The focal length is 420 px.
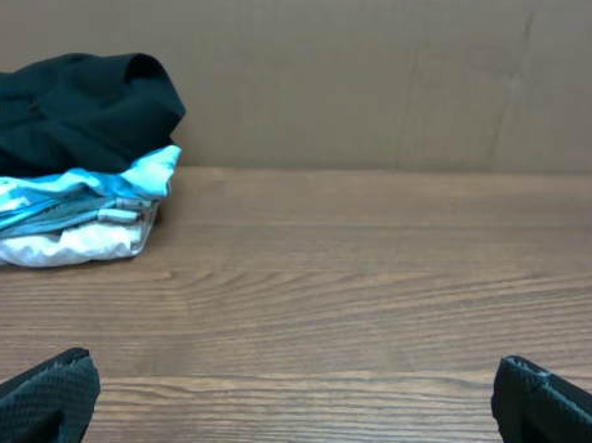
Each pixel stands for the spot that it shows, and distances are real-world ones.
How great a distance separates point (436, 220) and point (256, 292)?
251mm

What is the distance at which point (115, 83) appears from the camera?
424 mm

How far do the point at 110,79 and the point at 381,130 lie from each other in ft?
1.193

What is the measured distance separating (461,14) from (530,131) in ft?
0.689

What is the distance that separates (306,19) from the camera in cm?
53.0

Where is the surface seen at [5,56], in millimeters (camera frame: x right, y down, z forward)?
(-376, -215, 540)

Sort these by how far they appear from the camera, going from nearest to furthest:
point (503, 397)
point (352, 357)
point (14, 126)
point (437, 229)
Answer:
point (503, 397) < point (352, 357) < point (14, 126) < point (437, 229)

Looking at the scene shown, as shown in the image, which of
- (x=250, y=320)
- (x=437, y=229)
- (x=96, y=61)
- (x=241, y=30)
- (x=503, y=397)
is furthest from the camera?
(x=241, y=30)

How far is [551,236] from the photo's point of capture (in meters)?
0.482

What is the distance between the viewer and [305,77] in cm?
56.7

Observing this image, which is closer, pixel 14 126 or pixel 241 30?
pixel 14 126

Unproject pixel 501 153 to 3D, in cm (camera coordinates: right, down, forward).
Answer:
(31.4, -10.4, 63.8)

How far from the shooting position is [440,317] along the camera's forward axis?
358 mm

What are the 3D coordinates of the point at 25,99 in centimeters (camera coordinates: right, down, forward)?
(-26.5, -11.9, 40.7)

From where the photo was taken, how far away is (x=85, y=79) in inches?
16.70

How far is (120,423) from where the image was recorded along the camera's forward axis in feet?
0.857

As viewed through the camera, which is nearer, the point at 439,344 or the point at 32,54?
the point at 439,344

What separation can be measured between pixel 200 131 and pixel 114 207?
23.4cm

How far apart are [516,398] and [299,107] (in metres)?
0.540

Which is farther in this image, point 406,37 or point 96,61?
point 406,37

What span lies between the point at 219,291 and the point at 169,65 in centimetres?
33.6

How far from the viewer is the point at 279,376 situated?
0.976 feet

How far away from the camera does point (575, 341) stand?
1.110 feet
